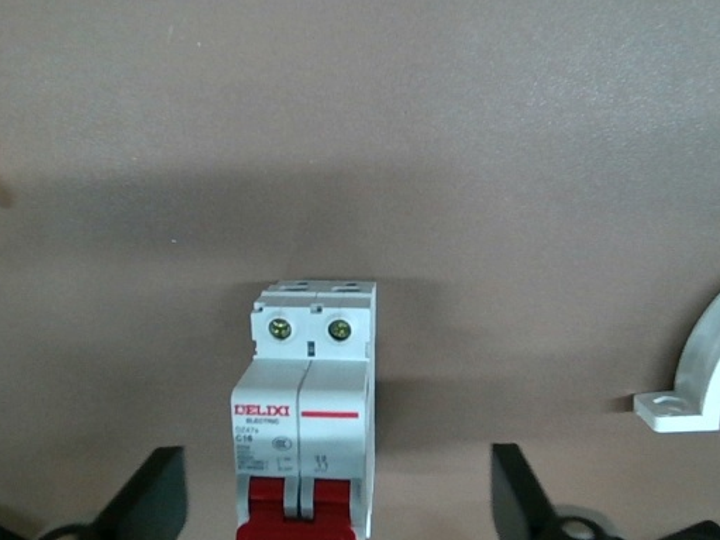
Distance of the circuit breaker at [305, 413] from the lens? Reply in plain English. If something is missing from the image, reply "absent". It's 14.1cm away.
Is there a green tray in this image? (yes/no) No.
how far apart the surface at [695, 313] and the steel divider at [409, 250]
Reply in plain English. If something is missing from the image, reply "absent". absent
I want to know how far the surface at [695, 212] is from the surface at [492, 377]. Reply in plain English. That's roughly 9.1cm.
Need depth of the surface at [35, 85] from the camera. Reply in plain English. That's 19.1cm.
